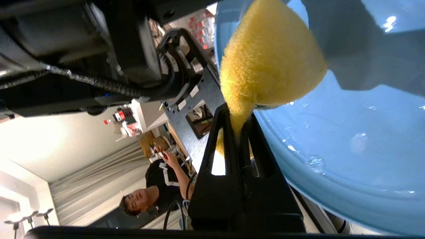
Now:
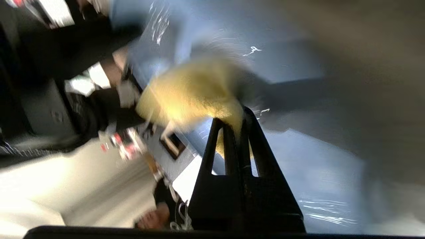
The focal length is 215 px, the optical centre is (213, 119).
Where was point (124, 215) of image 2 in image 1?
[112, 193]
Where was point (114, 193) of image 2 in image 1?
[105, 170]
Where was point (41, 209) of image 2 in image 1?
[29, 176]
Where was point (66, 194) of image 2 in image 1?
[56, 163]
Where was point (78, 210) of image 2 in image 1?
[67, 181]
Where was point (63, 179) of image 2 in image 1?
[56, 148]
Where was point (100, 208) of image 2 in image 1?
[89, 182]
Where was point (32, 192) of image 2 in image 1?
[23, 156]
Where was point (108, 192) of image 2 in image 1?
[98, 168]
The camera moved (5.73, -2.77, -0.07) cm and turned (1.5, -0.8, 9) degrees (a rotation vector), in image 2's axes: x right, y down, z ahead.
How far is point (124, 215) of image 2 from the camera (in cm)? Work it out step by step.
In image 1: (112, 193)
Lens distortion: small
With the camera's turn undone = (112, 193) rotated by (-1.5, 0.8, -9) degrees = (128, 214)
Disparity in x = 128 - 124 = 4 px, too small to triangulate
Depth by eye ≈ 344.9 cm
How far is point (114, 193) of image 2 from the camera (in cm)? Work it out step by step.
In image 1: (105, 170)
Lens distortion: small
With the camera's turn undone = (105, 170) rotated by (-1.5, 0.8, -9) degrees = (118, 192)
Disparity in x = 118 - 114 = 4 px, too small to triangulate
Depth by eye ≈ 362.9 cm
